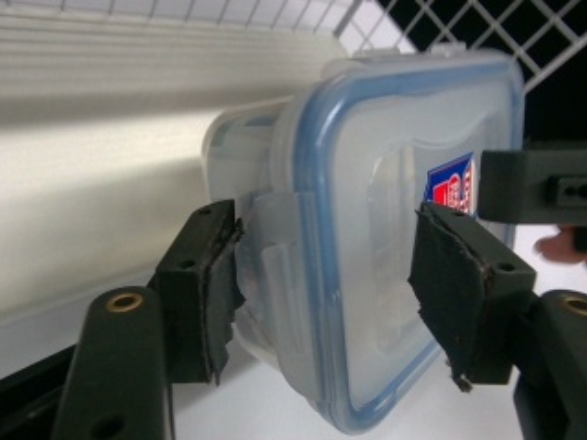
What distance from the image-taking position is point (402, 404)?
0.708 feet

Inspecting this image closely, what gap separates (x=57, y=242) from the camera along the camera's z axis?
0.510ft

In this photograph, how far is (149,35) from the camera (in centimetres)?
24.1

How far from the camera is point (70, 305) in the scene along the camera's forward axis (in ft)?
0.52

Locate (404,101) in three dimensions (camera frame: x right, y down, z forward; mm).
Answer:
(28, -29, 99)

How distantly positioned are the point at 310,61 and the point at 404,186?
0.25 m

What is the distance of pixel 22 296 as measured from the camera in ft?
0.46

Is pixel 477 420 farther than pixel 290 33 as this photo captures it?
No

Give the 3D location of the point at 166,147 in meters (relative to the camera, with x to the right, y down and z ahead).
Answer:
(-0.066, -0.038, 0.206)

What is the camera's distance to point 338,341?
93 mm

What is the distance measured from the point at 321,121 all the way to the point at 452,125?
6.5 cm

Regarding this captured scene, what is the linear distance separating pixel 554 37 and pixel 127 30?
0.898 ft

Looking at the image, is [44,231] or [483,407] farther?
[483,407]

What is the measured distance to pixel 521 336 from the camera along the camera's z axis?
0.221ft

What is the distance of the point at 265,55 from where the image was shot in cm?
29.3

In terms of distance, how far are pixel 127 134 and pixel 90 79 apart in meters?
0.04

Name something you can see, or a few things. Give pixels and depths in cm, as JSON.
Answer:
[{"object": "container", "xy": [360, 239], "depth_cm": 9.3}]

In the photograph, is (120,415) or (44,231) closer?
(120,415)
